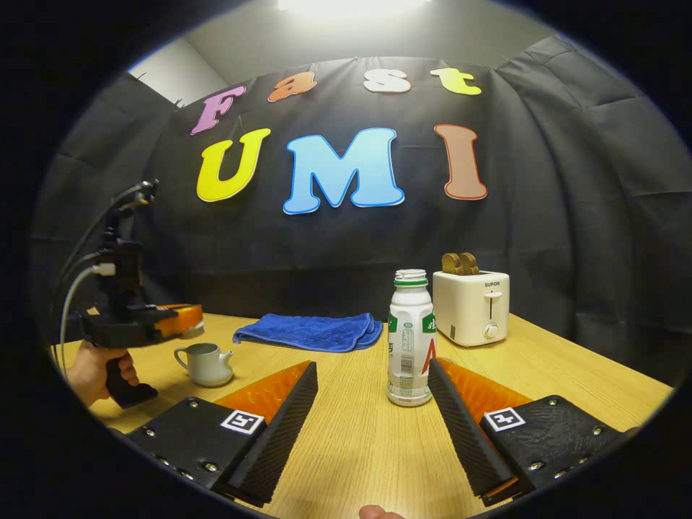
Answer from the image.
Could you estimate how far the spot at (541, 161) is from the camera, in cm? about 55.1 cm
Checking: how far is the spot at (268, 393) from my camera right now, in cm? about 9.7 cm
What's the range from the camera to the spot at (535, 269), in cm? about 56.2 cm
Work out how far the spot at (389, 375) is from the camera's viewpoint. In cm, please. about 25.6 cm
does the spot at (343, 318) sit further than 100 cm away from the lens no
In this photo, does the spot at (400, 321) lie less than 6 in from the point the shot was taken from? no
